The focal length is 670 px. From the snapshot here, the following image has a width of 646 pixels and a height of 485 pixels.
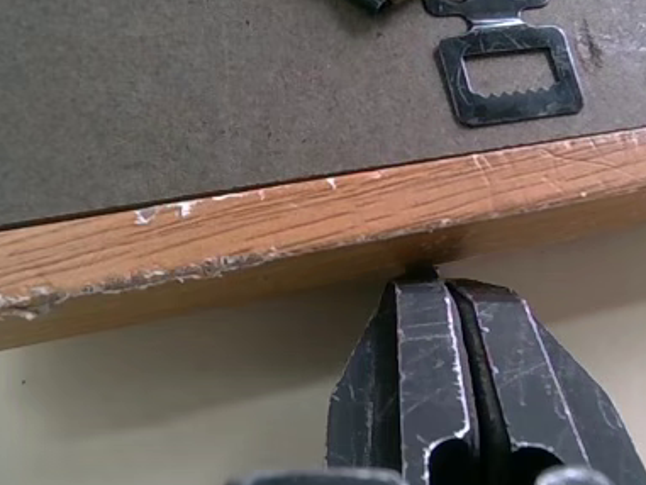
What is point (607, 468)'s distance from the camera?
0.188 ft

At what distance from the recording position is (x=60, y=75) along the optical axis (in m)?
0.093

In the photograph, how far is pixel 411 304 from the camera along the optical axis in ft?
0.281

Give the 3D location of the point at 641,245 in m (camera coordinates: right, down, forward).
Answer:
(0.061, 0.000, 0.122)

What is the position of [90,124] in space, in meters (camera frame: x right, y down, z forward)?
(-0.030, -0.015, 0.091)

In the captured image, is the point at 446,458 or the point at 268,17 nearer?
the point at 446,458

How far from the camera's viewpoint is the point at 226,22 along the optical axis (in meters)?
0.098

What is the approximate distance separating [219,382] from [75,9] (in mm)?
58

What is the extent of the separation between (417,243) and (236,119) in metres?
0.030

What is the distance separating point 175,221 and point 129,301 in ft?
0.038

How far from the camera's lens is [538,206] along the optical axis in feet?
0.301

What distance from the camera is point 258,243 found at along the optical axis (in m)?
0.086

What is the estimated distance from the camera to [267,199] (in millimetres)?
89

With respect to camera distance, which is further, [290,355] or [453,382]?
[290,355]

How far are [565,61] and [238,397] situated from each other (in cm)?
7.4

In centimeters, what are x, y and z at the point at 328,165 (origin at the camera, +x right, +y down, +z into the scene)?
(0.1, -1.0, 9.1)

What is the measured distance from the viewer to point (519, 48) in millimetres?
101

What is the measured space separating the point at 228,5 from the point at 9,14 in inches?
1.13

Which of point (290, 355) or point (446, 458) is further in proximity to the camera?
point (290, 355)

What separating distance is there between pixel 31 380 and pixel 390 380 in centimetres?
6.6

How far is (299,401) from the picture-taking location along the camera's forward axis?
107mm
